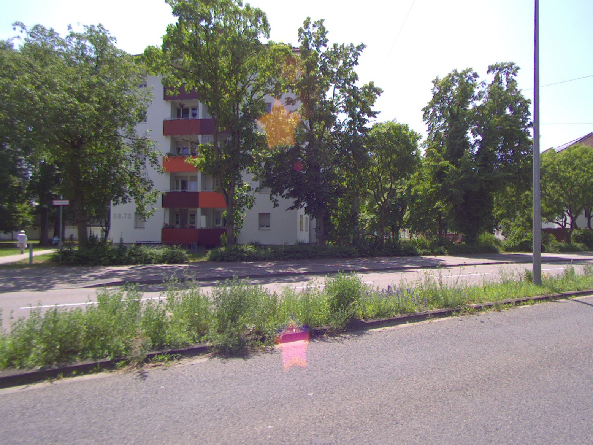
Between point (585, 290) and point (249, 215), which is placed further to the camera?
point (249, 215)

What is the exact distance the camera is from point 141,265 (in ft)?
48.9

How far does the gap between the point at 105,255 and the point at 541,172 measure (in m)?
28.5

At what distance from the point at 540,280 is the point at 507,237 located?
24.2 meters

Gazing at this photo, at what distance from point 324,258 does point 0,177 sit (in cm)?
4462

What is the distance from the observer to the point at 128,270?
521 inches

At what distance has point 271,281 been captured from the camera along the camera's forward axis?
11729 mm

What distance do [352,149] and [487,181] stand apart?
37.7ft

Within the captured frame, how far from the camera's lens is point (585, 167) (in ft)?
116

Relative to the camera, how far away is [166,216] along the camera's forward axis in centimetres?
2911

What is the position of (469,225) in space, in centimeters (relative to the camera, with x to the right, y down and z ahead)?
(1304, 24, 2800)

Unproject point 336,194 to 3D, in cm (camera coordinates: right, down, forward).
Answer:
(243, -158, 2235)

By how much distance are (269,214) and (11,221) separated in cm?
4138

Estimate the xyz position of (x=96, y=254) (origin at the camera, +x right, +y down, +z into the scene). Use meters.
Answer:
(-8.34, 1.28, 15.69)

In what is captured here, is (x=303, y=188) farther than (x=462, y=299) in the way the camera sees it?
Yes

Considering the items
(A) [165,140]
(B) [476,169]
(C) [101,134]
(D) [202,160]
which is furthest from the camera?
(A) [165,140]

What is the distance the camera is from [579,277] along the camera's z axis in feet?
32.6

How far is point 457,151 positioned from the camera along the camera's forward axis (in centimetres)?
2840

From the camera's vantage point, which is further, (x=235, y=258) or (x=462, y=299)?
(x=235, y=258)

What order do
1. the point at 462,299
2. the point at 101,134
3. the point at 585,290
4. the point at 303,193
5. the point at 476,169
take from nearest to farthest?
the point at 462,299
the point at 585,290
the point at 101,134
the point at 303,193
the point at 476,169

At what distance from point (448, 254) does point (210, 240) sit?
1670cm

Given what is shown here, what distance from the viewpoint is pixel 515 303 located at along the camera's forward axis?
7.48 metres

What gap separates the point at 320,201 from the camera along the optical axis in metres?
21.2
